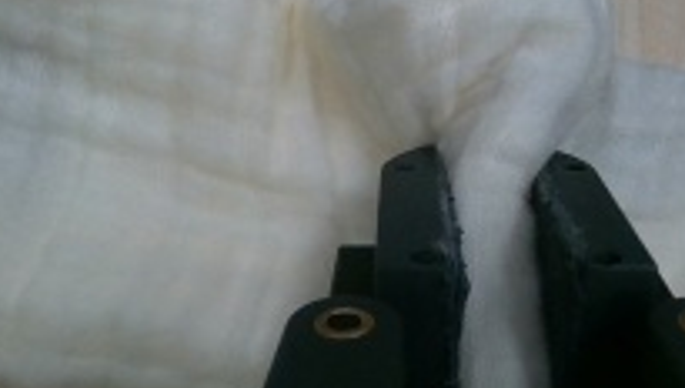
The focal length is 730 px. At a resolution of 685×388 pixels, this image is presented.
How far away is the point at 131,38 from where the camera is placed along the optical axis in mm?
111

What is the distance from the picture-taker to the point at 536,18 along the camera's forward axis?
0.395ft

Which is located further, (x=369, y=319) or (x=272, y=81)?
(x=272, y=81)

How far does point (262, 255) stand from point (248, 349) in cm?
1.2

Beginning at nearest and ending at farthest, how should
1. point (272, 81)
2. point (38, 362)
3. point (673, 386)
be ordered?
point (673, 386) → point (38, 362) → point (272, 81)

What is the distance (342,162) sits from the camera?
0.337ft

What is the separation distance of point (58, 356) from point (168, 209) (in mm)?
22

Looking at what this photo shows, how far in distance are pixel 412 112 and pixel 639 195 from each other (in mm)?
36

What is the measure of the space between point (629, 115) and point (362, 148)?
0.044 meters

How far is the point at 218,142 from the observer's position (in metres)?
0.103

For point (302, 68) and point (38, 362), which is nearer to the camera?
point (38, 362)

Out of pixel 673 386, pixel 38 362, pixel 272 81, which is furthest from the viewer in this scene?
pixel 272 81

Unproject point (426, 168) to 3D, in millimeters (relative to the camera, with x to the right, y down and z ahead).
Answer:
(12, -4, 102)

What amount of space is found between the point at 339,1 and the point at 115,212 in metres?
0.049

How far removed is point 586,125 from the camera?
0.113 m

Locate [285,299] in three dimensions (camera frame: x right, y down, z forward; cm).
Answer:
(-0.7, 1.3, 9.4)

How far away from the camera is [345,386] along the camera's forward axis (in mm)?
64

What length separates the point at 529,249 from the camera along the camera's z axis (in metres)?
0.094

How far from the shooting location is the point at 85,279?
9.4 centimetres

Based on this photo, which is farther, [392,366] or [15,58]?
[15,58]

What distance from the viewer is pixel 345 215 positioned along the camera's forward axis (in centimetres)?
9.8

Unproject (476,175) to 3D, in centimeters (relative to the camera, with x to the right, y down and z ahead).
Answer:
(1.9, -0.3, 10.1)
